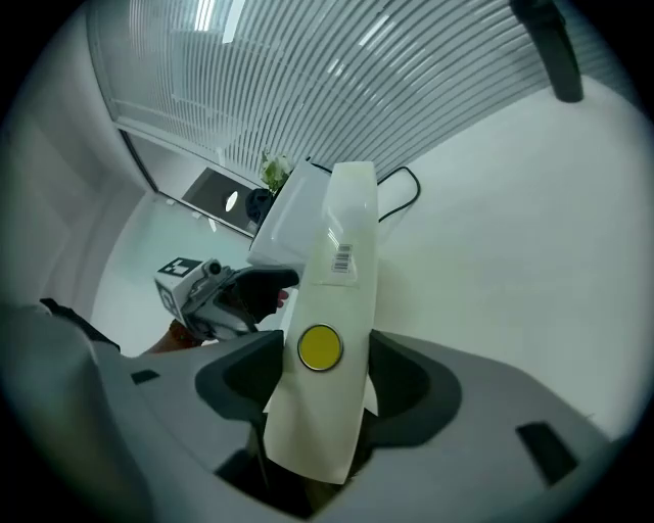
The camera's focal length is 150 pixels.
The camera sees point (385,160) at a depth of 43.0 centimeters.
The z-distance from the camera to point (222,307) is 14.4 centimeters.
The picture puts point (323,367) at a depth of 8.1 centimeters.
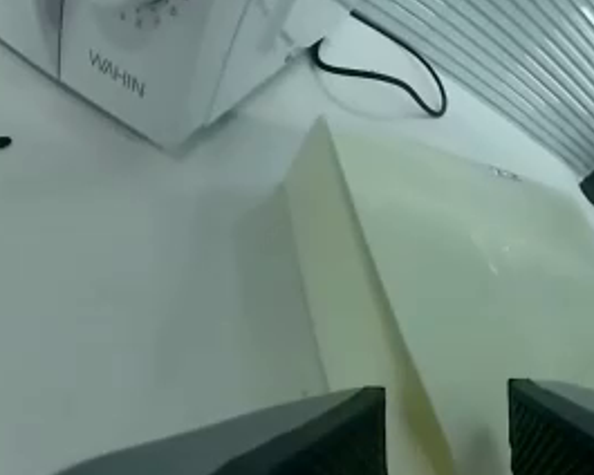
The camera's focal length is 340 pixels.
The camera sees point (182,422) at a depth of 13.3 centimeters.
The z-distance from the camera to point (155,41) is 13.3 centimeters.
The picture puts point (557,234) at a depth of 16.7 centimeters.
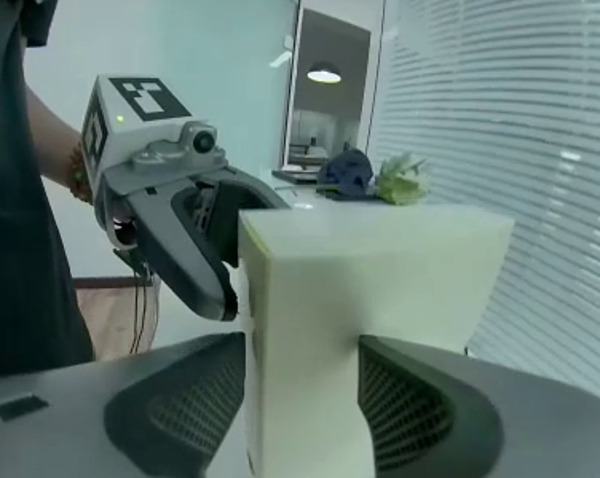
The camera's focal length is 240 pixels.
The camera sees point (297,26) at a depth of 122.2 centimeters.
The z-distance from the camera to point (244,70) is 125.6 centimeters.
The picture puts point (181,62) at a depth of 110.1 centimeters.
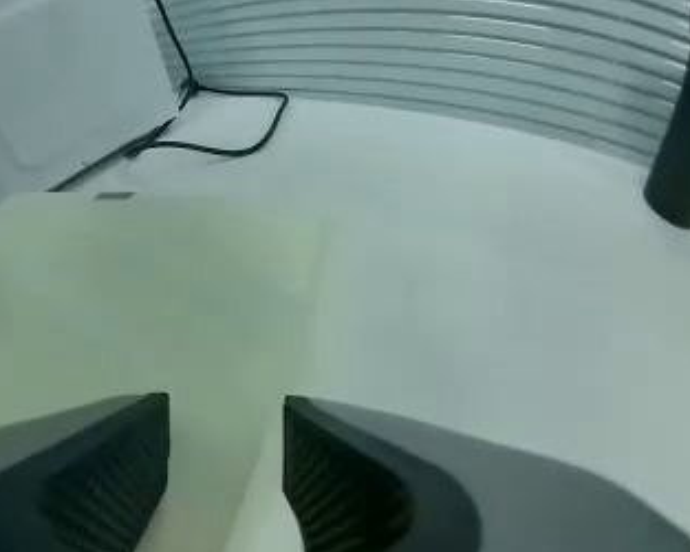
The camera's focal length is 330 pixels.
The camera sees point (309,34) at a depth of 39.2 centimeters.
The z-distance from the camera to point (329,149) is 35.3 centimeters.
The picture puts point (236,58) at a depth of 44.5 centimeters.
